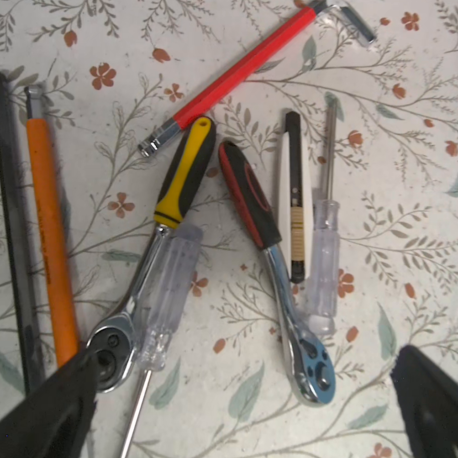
For the ratchet at (308, 362) to reach the red-handled hex key at (329, 4), which vertical direction in the image does it need to move?
up
Which sideways direction is away from the red-handled hex key at (329, 4) for the gripper, left or right?
left
From the gripper, is the ratchet at (308, 362) toward the right or left edge of the image?
right
